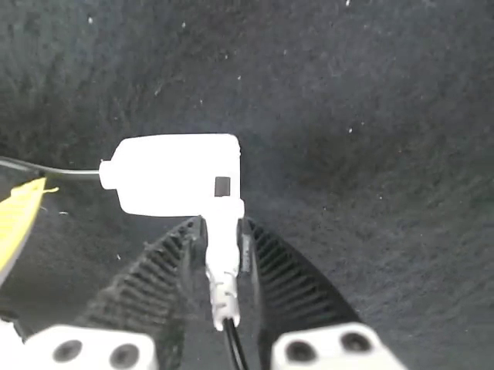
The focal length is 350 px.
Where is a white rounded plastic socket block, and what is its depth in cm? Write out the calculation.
Pixel: (164, 175)
Endpoints: (99, 175), (239, 175)
Span in the image = 239 - 99 = 140 px
Real span ~ 5.6 cm
Distance from the camera = focal length * real span / span in the image = 350 * 5.6 / 140 = 14.0 cm
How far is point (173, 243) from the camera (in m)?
0.112
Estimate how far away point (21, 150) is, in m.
0.148
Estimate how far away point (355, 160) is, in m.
0.144
